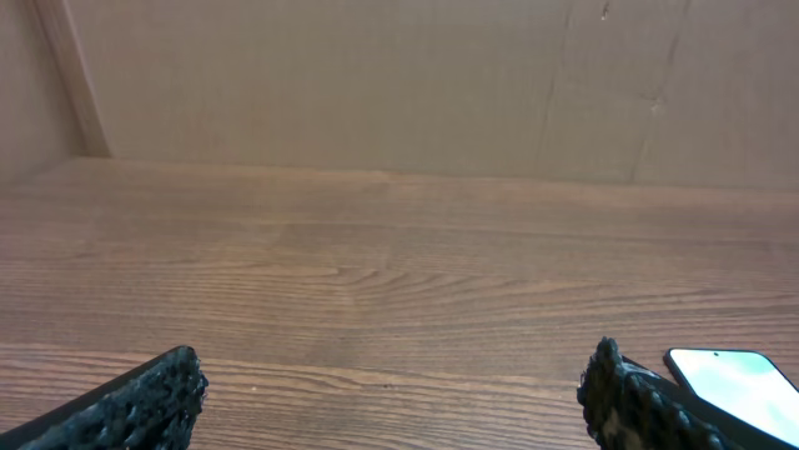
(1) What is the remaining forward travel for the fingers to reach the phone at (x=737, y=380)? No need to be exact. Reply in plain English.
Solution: The phone at (x=737, y=380) lies ahead of the gripper tips, along the gripper axis, by 14 cm.
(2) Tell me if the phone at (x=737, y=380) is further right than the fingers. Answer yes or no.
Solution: yes
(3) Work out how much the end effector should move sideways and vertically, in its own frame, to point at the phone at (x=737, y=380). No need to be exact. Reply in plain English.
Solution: To line the gripper up with the phone at (x=737, y=380) in its own frame, it should move 24 cm to the right and 16 cm down.
